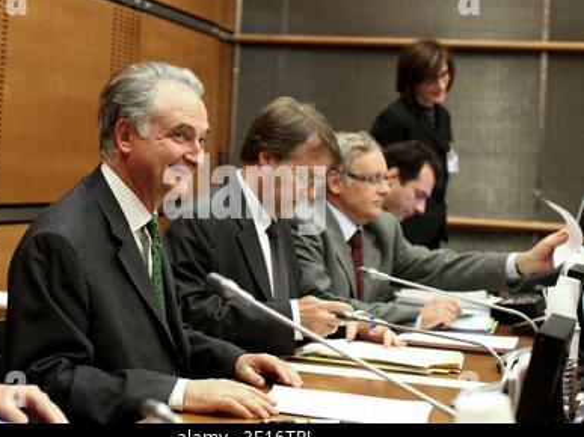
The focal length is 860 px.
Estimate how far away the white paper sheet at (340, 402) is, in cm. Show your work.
Opposite edges: (271, 397), (429, 415)
Real size parallel to the image plane ≈ 31.5 cm
Size in pixels = √((429 - 271)² + (415 - 397)²) = 159 px
Distance = focal length · real size / size in pixels = 860 · 31.5 / 159 = 170.4 cm
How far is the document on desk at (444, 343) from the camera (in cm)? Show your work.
Opposite edges: (400, 336), (517, 344)
Real size parallel to the image plane ≈ 34.5 cm
Size in pixels = √((517 - 400)² + (344 - 336)²) = 117 px
Distance = focal length · real size / size in pixels = 860 · 34.5 / 117 = 253.6 cm
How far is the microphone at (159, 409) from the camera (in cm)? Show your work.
Opposite edges: (141, 409), (182, 419)
Real size parallel to the image plane ≈ 4.9 cm
Size in pixels = √((182 - 141)² + (419 - 409)²) = 42 px
Distance = focal length · real size / size in pixels = 860 · 4.9 / 42 = 100.3 cm
